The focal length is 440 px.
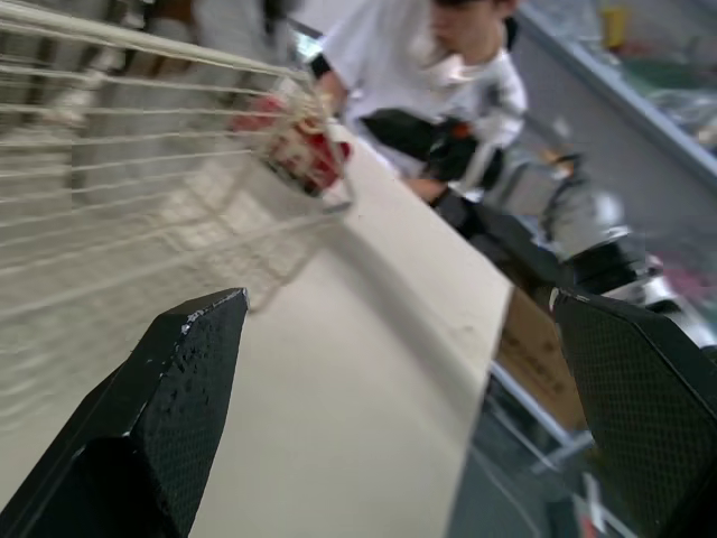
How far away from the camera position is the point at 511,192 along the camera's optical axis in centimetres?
40.4

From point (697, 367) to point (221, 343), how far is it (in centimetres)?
7.9

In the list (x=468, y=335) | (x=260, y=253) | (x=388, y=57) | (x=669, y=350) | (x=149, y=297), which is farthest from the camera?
(x=388, y=57)

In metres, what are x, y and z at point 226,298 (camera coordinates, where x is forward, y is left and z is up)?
(0.091, 0.028, -0.006)

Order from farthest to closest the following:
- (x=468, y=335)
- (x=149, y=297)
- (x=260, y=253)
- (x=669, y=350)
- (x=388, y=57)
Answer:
1. (x=388, y=57)
2. (x=468, y=335)
3. (x=260, y=253)
4. (x=149, y=297)
5. (x=669, y=350)

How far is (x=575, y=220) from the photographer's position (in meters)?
0.387

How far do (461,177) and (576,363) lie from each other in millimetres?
327

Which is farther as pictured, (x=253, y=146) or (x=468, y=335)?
(x=468, y=335)

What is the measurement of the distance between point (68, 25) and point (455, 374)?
350 mm

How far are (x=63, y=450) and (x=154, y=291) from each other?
19.1 centimetres

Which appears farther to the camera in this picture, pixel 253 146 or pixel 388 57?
pixel 388 57

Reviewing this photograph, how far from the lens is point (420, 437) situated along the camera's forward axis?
30.0 centimetres

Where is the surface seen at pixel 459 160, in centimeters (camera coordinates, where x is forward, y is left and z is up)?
(39.3, -8.7, 9.5)

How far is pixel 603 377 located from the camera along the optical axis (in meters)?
0.082

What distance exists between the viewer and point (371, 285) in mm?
394

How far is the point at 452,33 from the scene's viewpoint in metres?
0.890

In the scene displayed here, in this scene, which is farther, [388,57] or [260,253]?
[388,57]

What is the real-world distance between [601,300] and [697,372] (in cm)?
2.7

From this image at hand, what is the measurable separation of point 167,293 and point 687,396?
0.233 meters

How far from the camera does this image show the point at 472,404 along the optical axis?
372mm

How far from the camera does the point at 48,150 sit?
23.3 centimetres

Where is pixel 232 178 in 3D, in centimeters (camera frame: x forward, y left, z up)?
(34.1, 9.9, 6.9)

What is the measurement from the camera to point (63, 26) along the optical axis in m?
0.123
